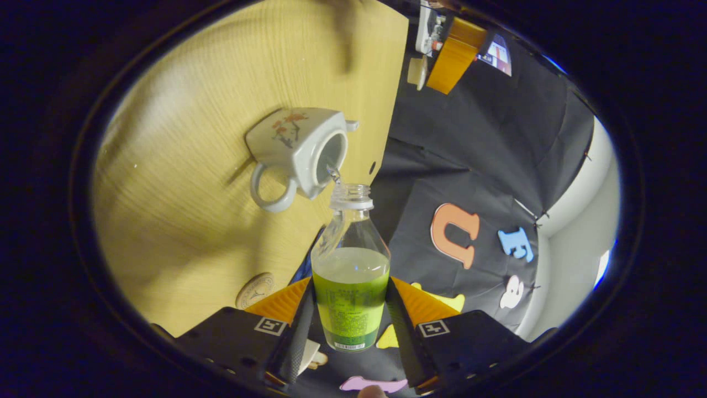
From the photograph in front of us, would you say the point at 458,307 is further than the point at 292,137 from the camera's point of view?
Yes

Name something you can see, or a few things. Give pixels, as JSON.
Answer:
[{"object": "white teapot lid", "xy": [417, 72]}, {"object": "round cork coaster", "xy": [254, 289]}]

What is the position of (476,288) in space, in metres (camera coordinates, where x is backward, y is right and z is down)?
(-0.599, 0.585, 0.461)

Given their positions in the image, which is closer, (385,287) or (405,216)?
(385,287)

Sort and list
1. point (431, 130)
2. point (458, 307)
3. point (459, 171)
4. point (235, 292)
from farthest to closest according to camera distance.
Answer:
point (459, 171), point (431, 130), point (458, 307), point (235, 292)

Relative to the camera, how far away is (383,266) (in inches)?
4.63

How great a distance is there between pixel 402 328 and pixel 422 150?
1.076 metres

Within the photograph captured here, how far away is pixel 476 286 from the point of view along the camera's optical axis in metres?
0.604

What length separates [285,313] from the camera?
78 mm

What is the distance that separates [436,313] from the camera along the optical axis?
7.6 centimetres

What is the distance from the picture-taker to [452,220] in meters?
0.755

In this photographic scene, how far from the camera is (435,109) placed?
69.3 cm

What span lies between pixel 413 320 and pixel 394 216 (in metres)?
0.650

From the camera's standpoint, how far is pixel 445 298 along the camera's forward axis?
556mm

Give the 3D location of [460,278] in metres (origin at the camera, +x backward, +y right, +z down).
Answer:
(-0.616, 0.473, 0.379)

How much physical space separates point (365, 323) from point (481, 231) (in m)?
0.938

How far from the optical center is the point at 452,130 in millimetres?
740

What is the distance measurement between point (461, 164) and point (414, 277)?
0.821 m
